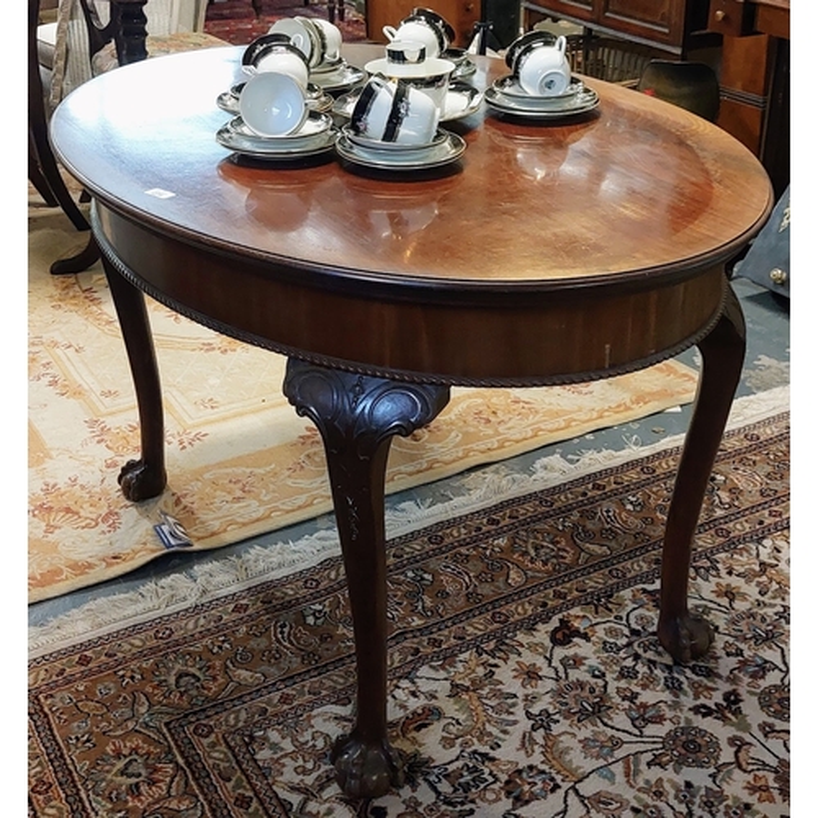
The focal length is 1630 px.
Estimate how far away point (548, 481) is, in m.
2.766
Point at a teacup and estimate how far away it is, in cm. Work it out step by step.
Position in the image: (395, 113)
Edges: (355, 105), (437, 123)
Size in the image = √((437 - 355)² + (123 - 105)²) = 84 px
Actual size ≈ 10.3 cm
Depth = focal length × actual size / size in the image = 1630 × 10.3 / 84 = 199.9 cm
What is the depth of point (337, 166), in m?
2.090
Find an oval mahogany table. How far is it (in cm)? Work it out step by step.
Position in the image: (426, 288)
Edges: (98, 229), (740, 341)
Size in the image = √((740 - 98)² + (341 - 229)²) = 652 px
Actual size ≈ 77.3 cm
Depth = focal length × actual size / size in the image = 1630 × 77.3 / 652 = 193.2 cm
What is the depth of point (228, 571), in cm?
252.8
